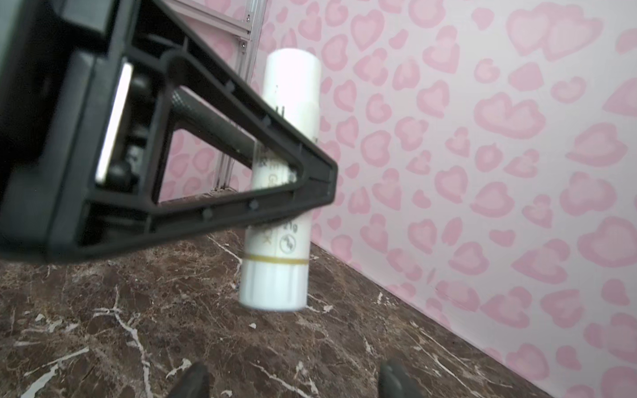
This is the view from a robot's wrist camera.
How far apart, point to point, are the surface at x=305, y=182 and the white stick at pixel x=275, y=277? 3.1 cm
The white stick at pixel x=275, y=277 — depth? About 10.0 cm from the camera.
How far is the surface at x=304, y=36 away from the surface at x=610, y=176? Around 61.4 cm.
